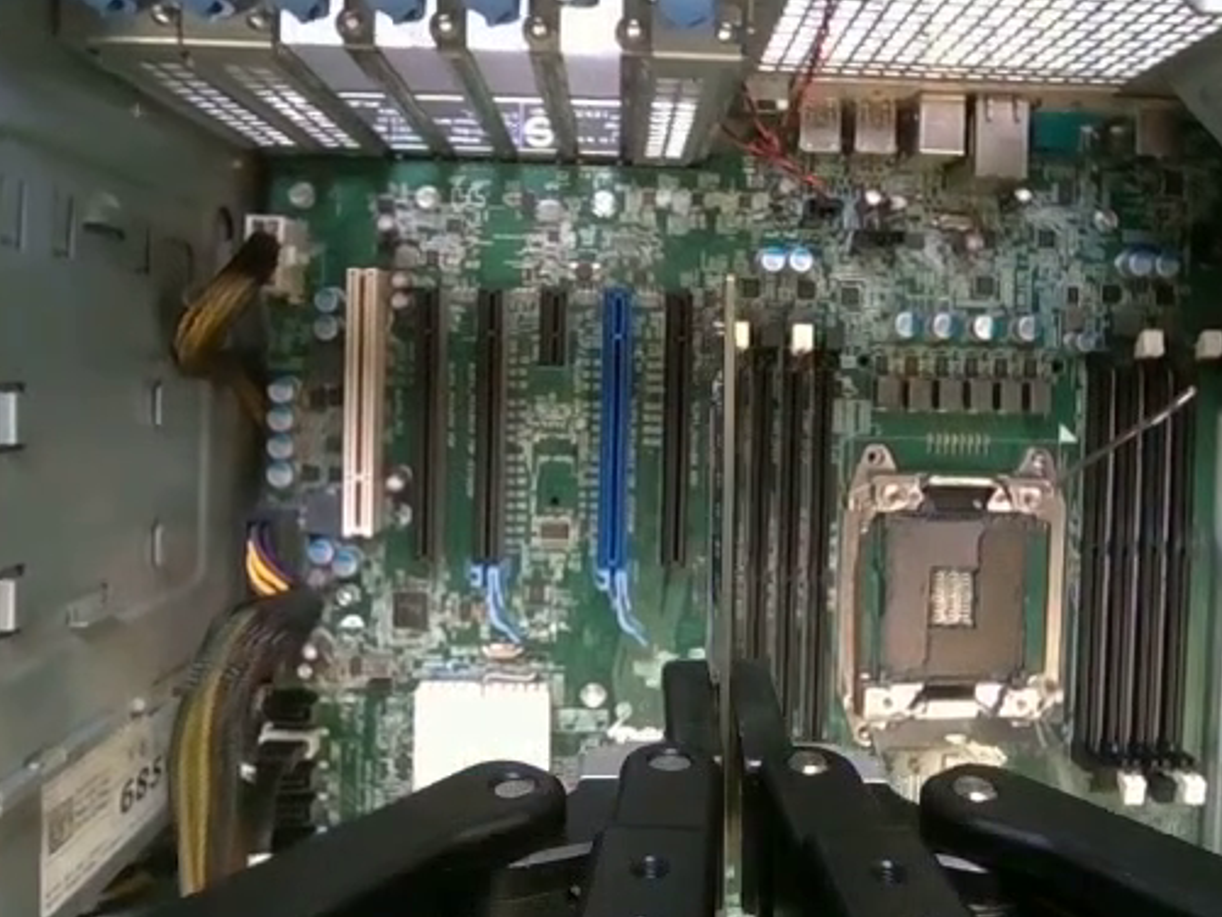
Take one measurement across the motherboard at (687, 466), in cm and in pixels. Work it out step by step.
Actual size: about 27.3 cm
Opposite edges: (263, 484), (1084, 451)
Size in pixels = sqrt((1084 - 263)^2 + (484 - 451)^2) = 822 px
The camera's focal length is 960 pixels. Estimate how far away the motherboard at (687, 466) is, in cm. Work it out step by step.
Distance = focal length * actual size / size in pixels = 960 * 27.3 / 822 = 31.9 cm
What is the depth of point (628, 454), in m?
0.320
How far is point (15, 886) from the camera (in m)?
0.204
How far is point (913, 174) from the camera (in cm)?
32.2
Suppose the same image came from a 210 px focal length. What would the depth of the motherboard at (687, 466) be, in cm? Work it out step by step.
Distance = focal length * actual size / size in pixels = 210 * 27.3 / 822 = 7.0 cm
